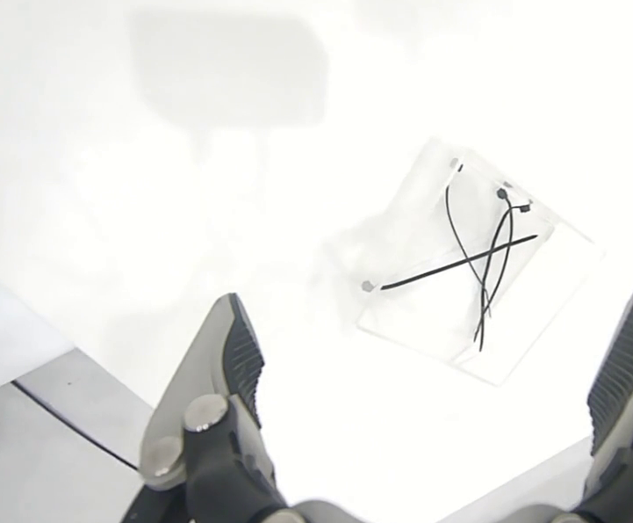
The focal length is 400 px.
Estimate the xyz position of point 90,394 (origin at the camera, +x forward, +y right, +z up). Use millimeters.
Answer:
(1062, -475, -301)

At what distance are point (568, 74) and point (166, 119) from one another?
0.188m

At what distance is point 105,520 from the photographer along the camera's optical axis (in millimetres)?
1217

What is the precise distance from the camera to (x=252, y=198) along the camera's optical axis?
203 millimetres

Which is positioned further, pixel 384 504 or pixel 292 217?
pixel 384 504

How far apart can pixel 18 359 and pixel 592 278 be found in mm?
684

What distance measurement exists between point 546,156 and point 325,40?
0.124 m

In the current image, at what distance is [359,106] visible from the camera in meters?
0.184

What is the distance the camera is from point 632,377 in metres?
0.071

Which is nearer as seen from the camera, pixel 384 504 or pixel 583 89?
pixel 583 89

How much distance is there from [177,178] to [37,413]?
1.089 m

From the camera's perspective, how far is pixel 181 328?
230mm

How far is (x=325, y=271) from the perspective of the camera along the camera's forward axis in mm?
216

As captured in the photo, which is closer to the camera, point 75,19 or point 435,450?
point 75,19

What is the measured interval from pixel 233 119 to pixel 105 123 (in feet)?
0.157

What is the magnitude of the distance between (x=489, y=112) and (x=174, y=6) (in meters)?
0.138

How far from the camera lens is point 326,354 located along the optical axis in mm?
237

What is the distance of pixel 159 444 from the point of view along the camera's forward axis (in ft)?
0.305

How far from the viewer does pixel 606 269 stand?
211 millimetres

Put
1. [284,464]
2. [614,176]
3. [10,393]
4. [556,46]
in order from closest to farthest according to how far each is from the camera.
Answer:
[556,46] → [614,176] → [284,464] → [10,393]

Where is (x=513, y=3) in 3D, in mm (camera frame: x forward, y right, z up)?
(162, 89, 118)

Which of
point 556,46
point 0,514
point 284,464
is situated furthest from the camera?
point 0,514

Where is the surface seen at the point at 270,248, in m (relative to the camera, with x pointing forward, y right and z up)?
(0.212, -0.019, 0.006)
